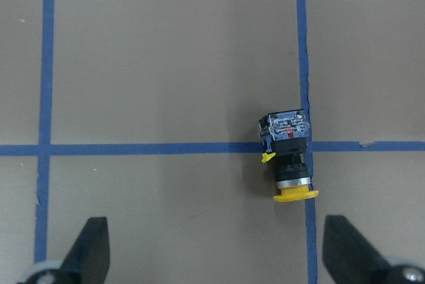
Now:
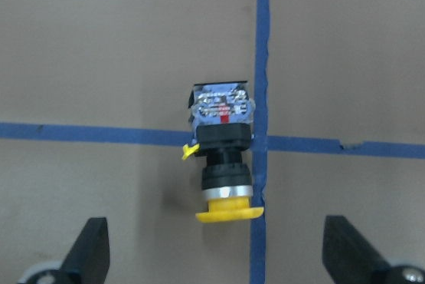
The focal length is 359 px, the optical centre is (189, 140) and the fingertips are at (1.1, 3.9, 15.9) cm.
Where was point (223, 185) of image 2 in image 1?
[292, 178]
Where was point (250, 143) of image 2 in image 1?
[306, 149]
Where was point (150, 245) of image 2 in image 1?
[240, 219]
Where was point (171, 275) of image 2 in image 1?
[254, 237]
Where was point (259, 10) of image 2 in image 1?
[300, 53]
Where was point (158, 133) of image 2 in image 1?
[240, 144]
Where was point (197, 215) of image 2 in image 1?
[274, 197]
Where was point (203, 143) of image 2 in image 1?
[278, 151]
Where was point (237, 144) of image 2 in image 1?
[299, 151]
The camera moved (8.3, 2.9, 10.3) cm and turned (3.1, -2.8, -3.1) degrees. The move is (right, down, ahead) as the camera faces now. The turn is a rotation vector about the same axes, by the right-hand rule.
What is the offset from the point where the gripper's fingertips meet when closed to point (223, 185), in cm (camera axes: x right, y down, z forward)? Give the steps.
Same point in image 1: (292, 178)
Lens distortion: small
Corrected for the turn = (292, 178) rotated by (-3.1, 2.8, 3.1) degrees = (309, 205)
Parallax in x = 309 - 223 = 86 px
Pixels from centre = 309 - 189 = 120 px
Depth = (focal length × move right - pixels from centre × move ahead) / parallax = (359 × 8.3 - 120 × 10.3) / 86 = (2979.7 - 1236) / 86 = 1743.7 / 86 = 20.3 cm
Right of the camera = (x - centre x) × depth / focal length = (223 - 189) × 20.3 / 359 = 1.9 cm
Down from the camera = (y - centre y) × depth / focal length = (185 - 140) × 20.3 / 359 = 2.5 cm
From the fingertips = (right, down, depth) - fingertips = (1.9, 2.5, 20.3) - (1.1, 3.9, 15.9) = (0.8, -1.4, 4.4) cm
Would closing now pinch that exact spot? no
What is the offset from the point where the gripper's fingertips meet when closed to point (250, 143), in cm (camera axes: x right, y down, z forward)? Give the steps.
Same point in image 1: (306, 149)
Lens distortion: small
Corrected for the turn = (306, 149) rotated by (-3.1, 2.8, 3.1) degrees = (325, 176)
Parallax in x = 325 - 250 = 75 px
Pixels from centre = 325 - 189 = 136 px
Depth = (focal length × move right - pixels from centre × move ahead) / parallax = (359 × 8.3 - 136 × 10.3) / 75 = (2979.7 - 1400.8) / 75 = 1578.9 / 75 = 21.1 cm
Right of the camera = (x - centre x) × depth / focal length = (250 - 189) × 21.1 / 359 = 3.6 cm
Down from the camera = (y - centre y) × depth / focal length = (143 - 140) × 21.1 / 359 = 0.2 cm
From the fingertips = (right, down, depth) - fingertips = (3.6, 0.2, 21.1) - (1.1, 3.9, 15.9) = (2.5, -3.7, 5.2) cm
Would closing now pinch that exact spot? no
